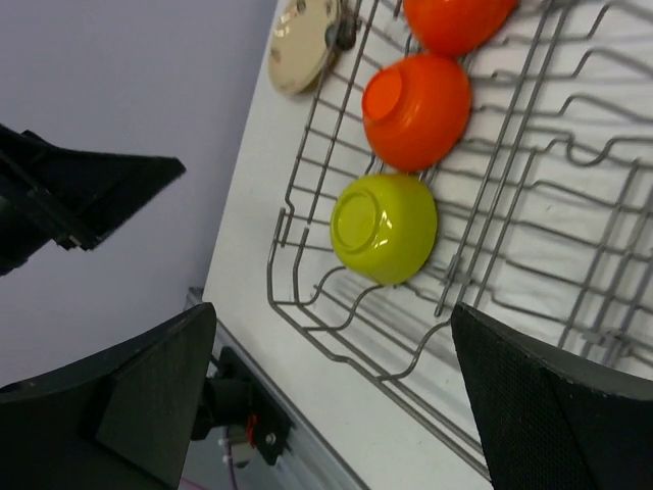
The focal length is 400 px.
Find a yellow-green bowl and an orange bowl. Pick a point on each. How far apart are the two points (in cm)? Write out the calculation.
Yellow-green bowl: pixel (384, 218), depth ≈ 35.3 cm
Orange bowl: pixel (418, 99), depth ≈ 34.3 cm
Difference across the image ≈ 10.6 cm
Depth difference = 35.3 − 34.3 = 1.0 cm
Straight-line distance = √(difference across the image² + depth difference²) = √(10.6² + 1.0²) = 10.6 cm
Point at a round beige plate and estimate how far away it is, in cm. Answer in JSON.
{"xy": [298, 50], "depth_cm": 56.9}
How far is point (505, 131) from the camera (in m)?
0.335
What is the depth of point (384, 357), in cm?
40.9
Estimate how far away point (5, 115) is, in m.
0.544
